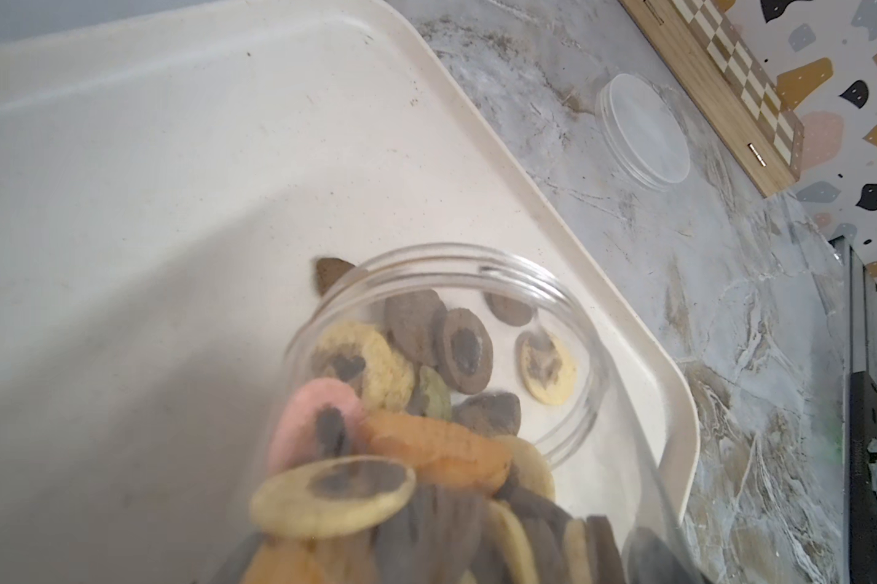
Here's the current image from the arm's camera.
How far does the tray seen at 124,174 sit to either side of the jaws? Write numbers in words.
Ten centimetres to the left.
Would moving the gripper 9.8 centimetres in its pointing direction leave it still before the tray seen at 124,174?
No.
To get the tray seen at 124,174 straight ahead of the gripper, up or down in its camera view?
Up.
